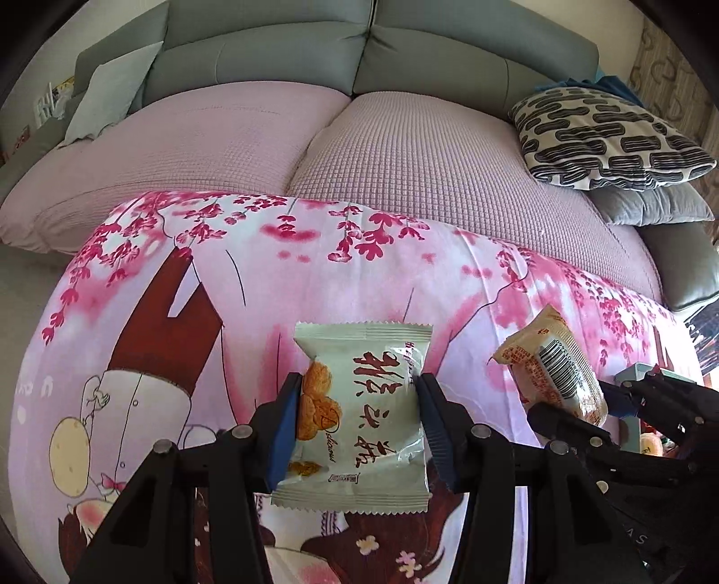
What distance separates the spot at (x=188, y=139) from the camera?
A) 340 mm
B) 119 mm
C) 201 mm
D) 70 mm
A) 340 mm
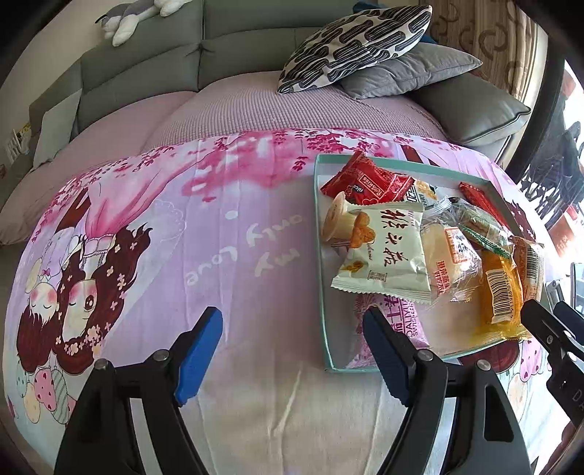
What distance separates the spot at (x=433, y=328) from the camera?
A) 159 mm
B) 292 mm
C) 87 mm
A) 159 mm
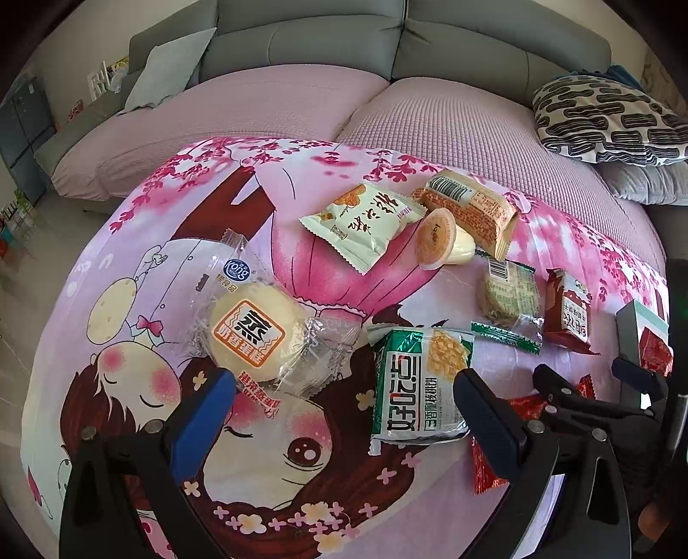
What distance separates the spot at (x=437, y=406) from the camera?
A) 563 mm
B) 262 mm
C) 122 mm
C) 122 mm
